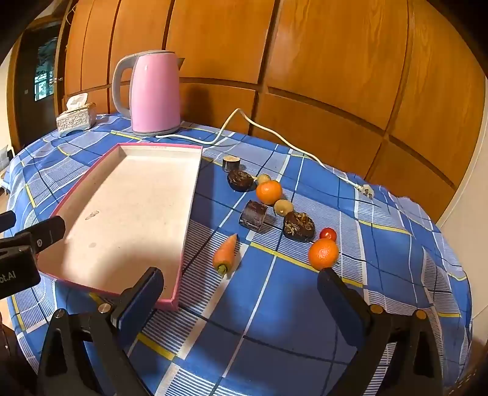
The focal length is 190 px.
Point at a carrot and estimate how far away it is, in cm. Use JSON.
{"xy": [225, 252], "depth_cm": 18.8}
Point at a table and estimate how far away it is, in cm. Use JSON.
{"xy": [274, 304], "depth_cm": 17.0}
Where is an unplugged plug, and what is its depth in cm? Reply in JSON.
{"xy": [366, 191], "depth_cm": 37.5}
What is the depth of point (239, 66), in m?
0.427
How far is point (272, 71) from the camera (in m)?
0.408
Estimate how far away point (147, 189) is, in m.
0.264
